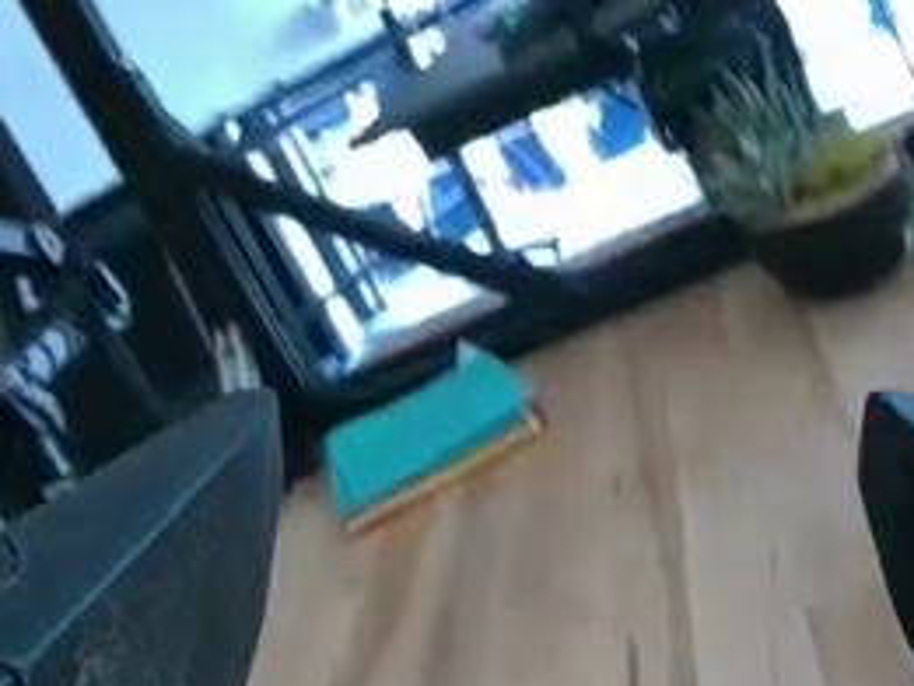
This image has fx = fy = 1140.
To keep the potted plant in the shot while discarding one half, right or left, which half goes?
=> left
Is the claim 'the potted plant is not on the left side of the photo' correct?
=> yes
